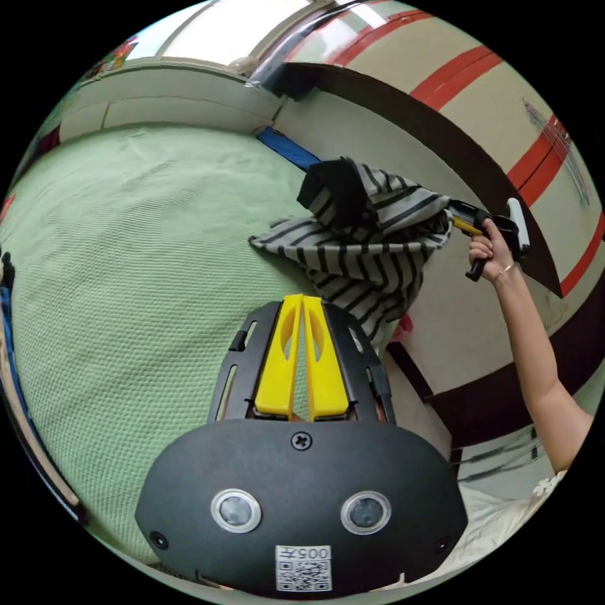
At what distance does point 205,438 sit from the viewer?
43mm

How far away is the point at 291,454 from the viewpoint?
1.68 inches

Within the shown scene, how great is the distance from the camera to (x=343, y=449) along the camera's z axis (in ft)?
0.143

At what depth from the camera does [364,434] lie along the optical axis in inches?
1.85

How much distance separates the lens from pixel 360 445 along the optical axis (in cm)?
4.4

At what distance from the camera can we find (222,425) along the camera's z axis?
0.048m

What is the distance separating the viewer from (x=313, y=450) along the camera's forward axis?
43mm

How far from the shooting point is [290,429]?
0.049 metres

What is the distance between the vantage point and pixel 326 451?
0.142 feet
